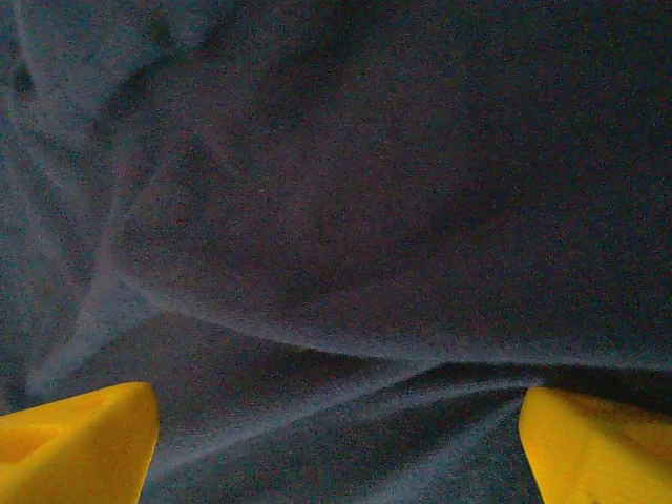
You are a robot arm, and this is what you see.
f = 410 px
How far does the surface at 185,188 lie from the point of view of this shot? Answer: ~125 millimetres.
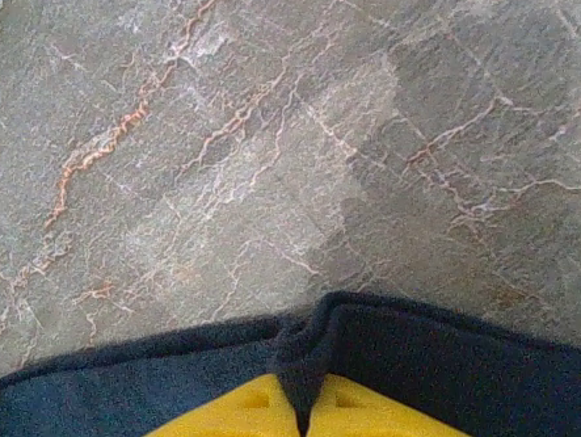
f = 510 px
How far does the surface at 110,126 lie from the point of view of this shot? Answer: ~103 millimetres.
